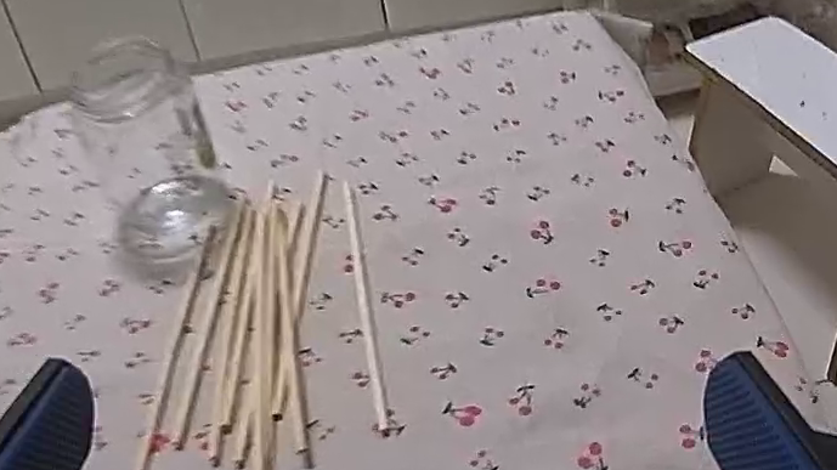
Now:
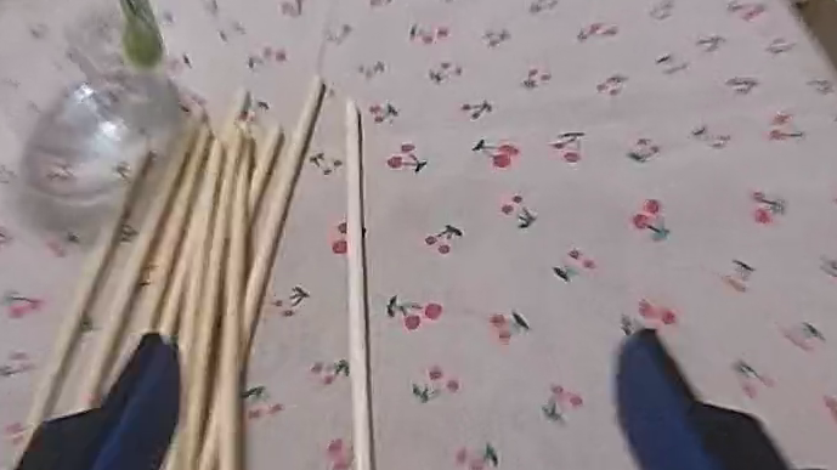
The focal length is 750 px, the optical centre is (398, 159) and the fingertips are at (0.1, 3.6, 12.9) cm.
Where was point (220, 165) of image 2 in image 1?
[264, 228]
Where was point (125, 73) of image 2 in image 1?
[190, 176]
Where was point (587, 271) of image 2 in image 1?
[503, 265]
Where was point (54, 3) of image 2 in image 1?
[136, 130]
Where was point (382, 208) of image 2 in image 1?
[373, 243]
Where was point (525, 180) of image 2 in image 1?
[462, 218]
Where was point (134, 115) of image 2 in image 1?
[195, 204]
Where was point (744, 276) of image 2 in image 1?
[603, 257]
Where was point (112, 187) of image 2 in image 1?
[190, 249]
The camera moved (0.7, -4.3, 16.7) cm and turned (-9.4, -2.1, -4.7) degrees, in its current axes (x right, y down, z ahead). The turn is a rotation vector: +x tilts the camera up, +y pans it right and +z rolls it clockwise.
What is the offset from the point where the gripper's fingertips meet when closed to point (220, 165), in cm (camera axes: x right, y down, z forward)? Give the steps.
Same point in image 1: (264, 228)
Lens distortion: small
Corrected for the turn = (264, 228) rotated by (9.4, 2.1, 4.7) degrees = (292, 95)
Parallax in x = 292 - 220 = 72 px
Pixels from centre = 292 - 398 = -106 px
Depth = (focal length * move right - pixels from centre * move ahead) / parallax = (750 * 0.7 - (-106) * 16.7) / 72 = (525 - (-1770.2)) / 72 = 2295.2 / 72 = 31.9 cm
Right of the camera = (x - centre x) * depth / focal length = (220 - 398) * 31.9 / 750 = -7.6 cm
Down from the camera = (y - centre y) * depth / focal length = (165 - 159) * 31.9 / 750 = 0.3 cm
Offset = (right, down, depth) - fingertips = (-7.6, 0.3, 31.9) - (0.1, 3.6, 12.9) = (-7.7, -3.3, 19.0) cm
Would closing now pinch that exact spot? no
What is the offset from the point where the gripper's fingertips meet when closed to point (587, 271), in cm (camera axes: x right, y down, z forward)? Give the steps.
Same point in image 1: (503, 265)
Lens distortion: small
Corrected for the turn = (503, 265) rotated by (9.4, 2.1, 4.7) degrees = (526, 151)
Parallax in y = 151 - 271 = -120 px
Pixels from centre = 151 - 159 = -8 px
Depth = (focal length * move down - pixels from centre * move ahead) / parallax = (750 * (-4.3) - (-8) * 16.7) / (-120) = (-3225 - (-133.6)) / (-120) = -3091.4 / (-120) = 25.8 cm
Right of the camera ~ 6.7 cm
Down from the camera ~ 4.0 cm
Offset = (right, down, depth) - fingertips = (6.7, 4.0, 25.8) - (0.1, 3.6, 12.9) = (6.6, 0.4, 12.9) cm
Would closing now pinch that exact spot? no
